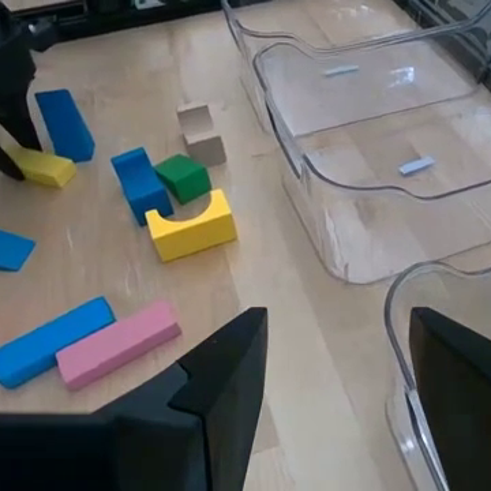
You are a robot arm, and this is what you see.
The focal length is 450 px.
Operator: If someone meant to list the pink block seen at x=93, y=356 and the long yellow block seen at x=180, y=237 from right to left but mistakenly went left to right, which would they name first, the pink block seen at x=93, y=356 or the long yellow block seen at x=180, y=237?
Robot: the pink block
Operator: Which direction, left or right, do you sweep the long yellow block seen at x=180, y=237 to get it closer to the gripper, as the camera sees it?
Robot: right
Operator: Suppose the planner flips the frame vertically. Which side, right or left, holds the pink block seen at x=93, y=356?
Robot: left
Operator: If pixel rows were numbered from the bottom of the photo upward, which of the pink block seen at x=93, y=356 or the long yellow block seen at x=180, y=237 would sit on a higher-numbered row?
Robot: the long yellow block
